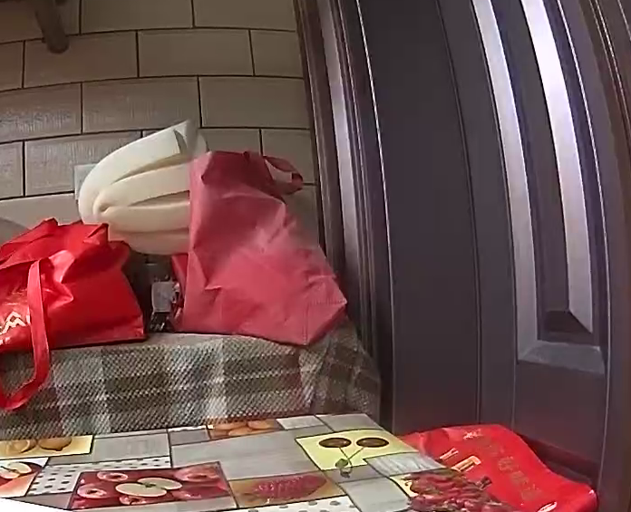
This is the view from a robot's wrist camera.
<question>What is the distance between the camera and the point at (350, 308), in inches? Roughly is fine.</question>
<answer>roughly 42 in</answer>
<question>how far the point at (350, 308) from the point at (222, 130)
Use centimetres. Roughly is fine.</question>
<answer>roughly 53 cm</answer>
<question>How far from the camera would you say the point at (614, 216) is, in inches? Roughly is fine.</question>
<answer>roughly 25 in</answer>
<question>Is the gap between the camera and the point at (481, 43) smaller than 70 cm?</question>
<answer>no</answer>
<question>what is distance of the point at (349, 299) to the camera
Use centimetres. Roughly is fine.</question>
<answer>roughly 106 cm</answer>
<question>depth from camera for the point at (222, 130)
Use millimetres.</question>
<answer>roughly 1278 mm</answer>
